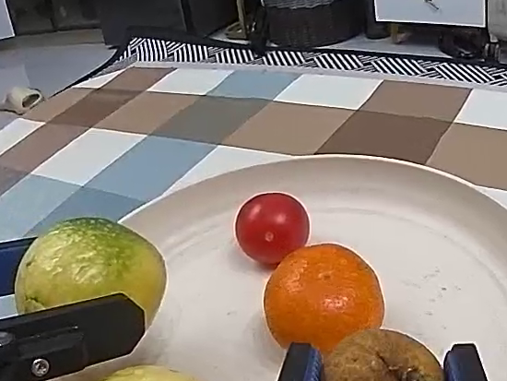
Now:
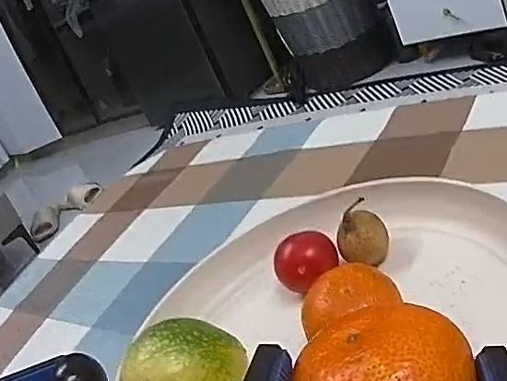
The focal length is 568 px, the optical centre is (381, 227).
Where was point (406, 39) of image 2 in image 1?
[380, 15]
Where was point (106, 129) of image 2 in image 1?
[60, 37]
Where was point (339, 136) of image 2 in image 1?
[316, 96]
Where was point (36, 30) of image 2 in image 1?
out of view
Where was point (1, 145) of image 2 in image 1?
out of view
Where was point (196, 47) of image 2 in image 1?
out of view
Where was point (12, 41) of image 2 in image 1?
out of view
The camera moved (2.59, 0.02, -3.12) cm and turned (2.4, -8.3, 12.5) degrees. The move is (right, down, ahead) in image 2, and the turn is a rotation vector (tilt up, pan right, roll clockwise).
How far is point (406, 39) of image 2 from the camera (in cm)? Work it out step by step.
In image 1: (380, 15)
Lens distortion: too large to triangulate
Estimated depth: about 170.9 cm
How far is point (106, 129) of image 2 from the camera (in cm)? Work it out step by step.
In image 1: (60, 37)
Lens distortion: too large to triangulate
Estimated depth: about 260.8 cm
